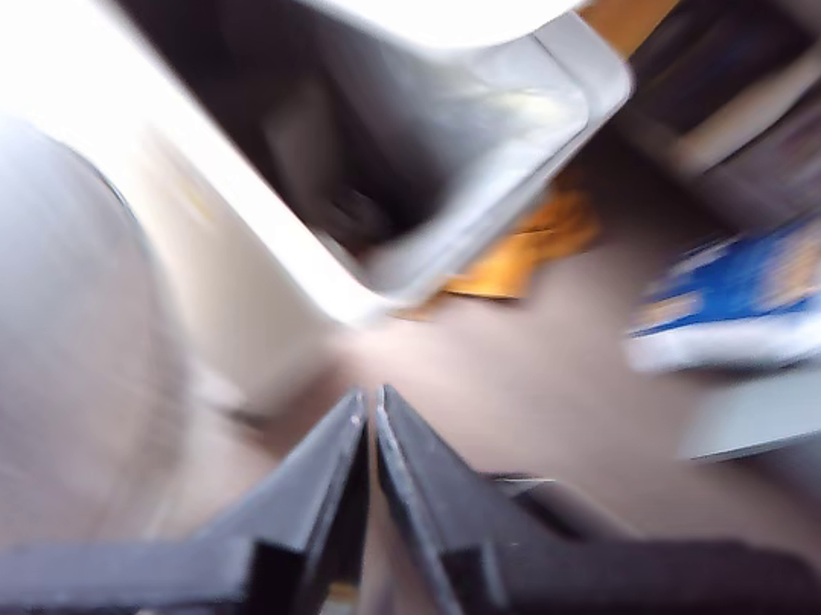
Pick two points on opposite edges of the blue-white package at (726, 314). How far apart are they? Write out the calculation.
True size ≈ 20.5 cm
Endpoints: (724, 242), (728, 367)
Size in pixels = sqrt((728 - 724)^2 + (367 - 242)^2) = 125 px
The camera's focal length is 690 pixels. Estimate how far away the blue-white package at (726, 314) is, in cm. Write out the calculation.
Depth = focal length * true size / size in pixels = 690 * 20.5 / 125 = 113.2 cm
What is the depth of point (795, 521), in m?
1.176
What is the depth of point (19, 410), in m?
0.275
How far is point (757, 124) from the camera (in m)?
1.059
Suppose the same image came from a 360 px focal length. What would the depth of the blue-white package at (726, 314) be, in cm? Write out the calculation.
Depth = focal length * true size / size in pixels = 360 * 20.5 / 125 = 59.0 cm
